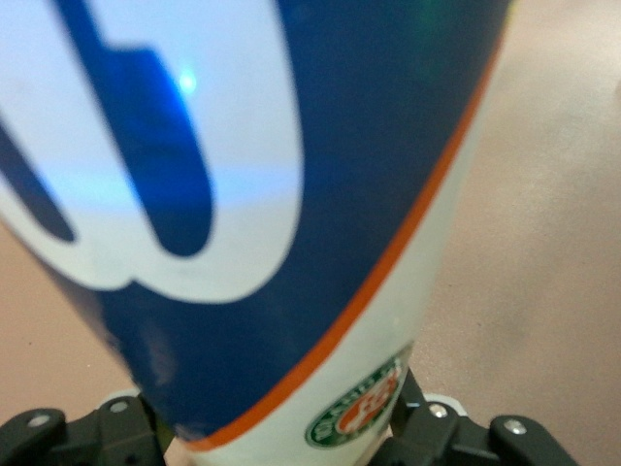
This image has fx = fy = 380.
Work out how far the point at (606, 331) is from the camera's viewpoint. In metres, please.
0.215 metres
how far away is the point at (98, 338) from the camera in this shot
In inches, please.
8.5 inches
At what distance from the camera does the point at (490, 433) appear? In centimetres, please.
8.1 centimetres
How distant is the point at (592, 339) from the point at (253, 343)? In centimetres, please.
22.5 centimetres
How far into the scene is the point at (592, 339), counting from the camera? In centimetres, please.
21.1 centimetres
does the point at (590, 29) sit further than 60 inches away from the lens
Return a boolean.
false
